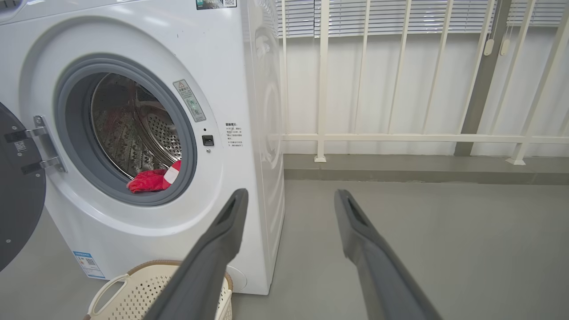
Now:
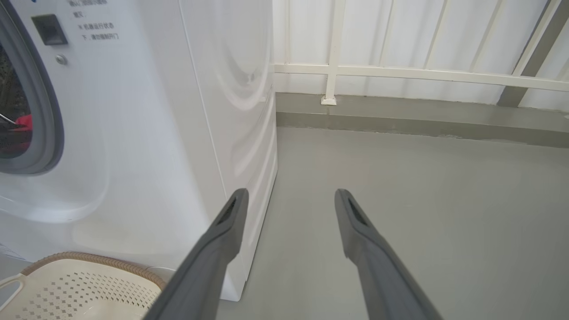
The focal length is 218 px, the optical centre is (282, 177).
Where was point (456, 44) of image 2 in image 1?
[410, 115]
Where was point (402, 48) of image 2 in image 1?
[371, 120]
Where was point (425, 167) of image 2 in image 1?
[397, 204]
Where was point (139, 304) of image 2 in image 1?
hidden
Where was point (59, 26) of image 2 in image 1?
[213, 139]
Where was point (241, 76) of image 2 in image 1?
[270, 151]
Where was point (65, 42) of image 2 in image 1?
[213, 144]
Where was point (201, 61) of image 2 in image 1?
[261, 149]
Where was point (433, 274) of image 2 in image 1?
hidden
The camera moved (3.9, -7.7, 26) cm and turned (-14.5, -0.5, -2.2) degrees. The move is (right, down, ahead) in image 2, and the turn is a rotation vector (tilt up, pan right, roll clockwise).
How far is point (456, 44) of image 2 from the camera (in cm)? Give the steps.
In image 1: (410, 115)
Lens distortion: too large to triangulate
Estimated depth ≈ 97.3 cm
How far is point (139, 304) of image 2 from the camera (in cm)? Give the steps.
In image 1: hidden, so can't triangulate
Estimated depth ≈ 42.1 cm
